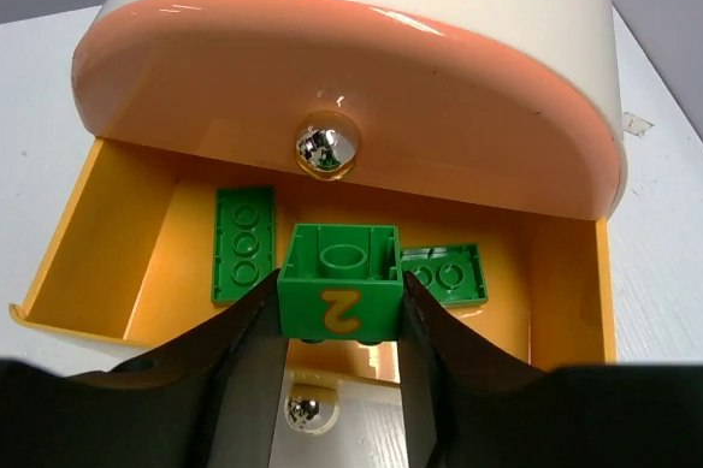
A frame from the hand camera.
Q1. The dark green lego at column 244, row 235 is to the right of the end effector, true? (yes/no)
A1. No

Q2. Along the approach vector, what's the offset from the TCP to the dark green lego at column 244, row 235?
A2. Approx. 2.9 inches.

